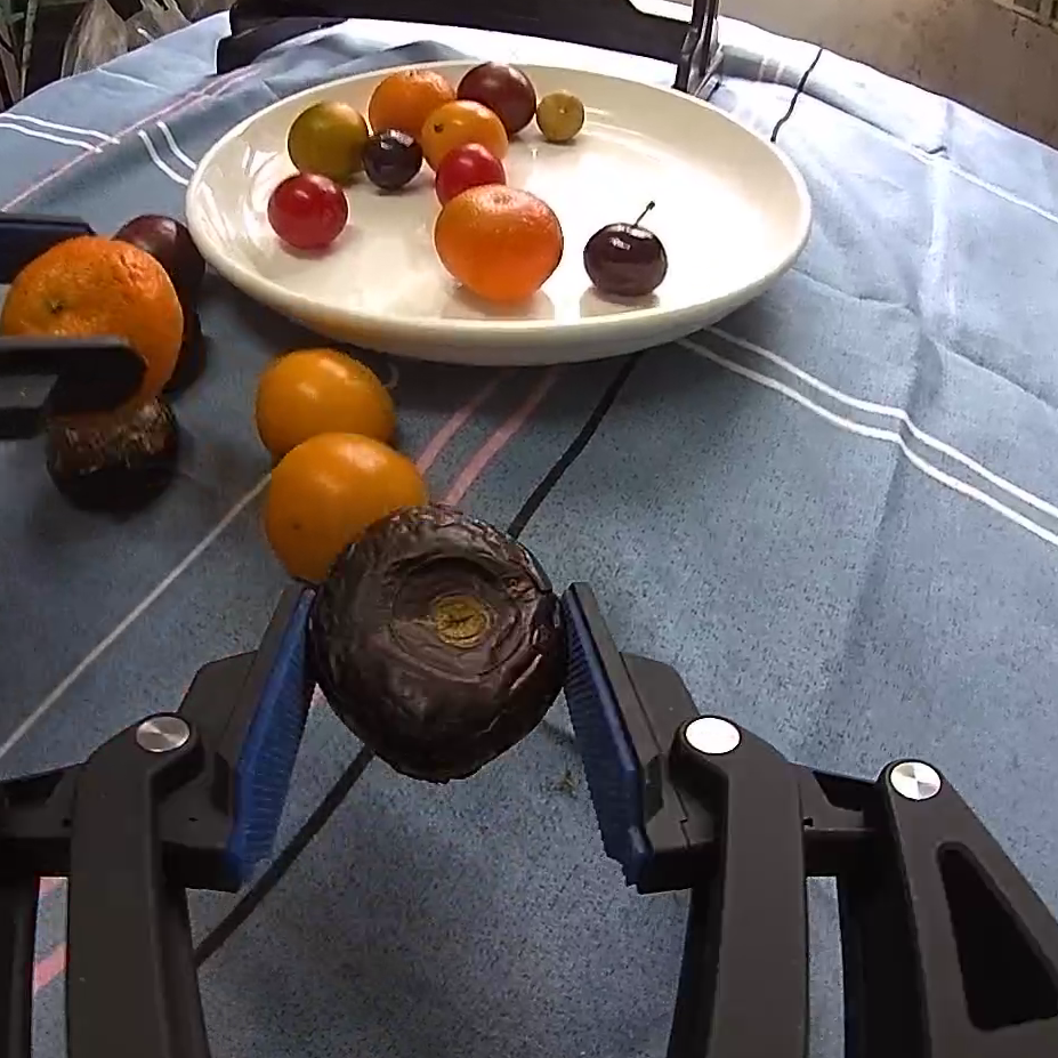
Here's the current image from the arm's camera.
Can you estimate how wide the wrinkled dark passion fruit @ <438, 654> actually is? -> Approx. 4.1 centimetres
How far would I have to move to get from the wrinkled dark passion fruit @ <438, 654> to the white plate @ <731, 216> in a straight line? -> Approx. 24.4 centimetres
